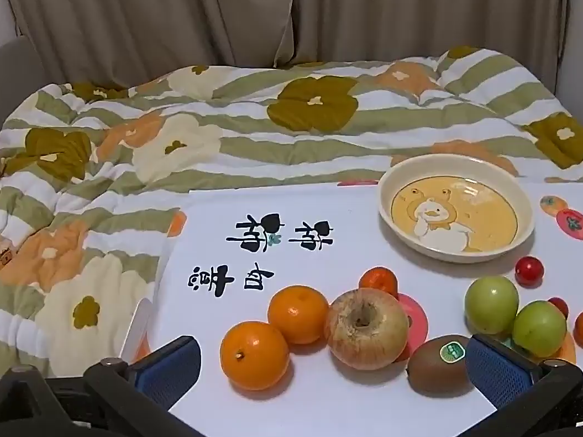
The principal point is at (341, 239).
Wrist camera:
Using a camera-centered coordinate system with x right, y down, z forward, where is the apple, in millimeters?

(28, 67, 332)

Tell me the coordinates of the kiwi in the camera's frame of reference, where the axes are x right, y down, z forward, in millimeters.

(90, 98, 322)

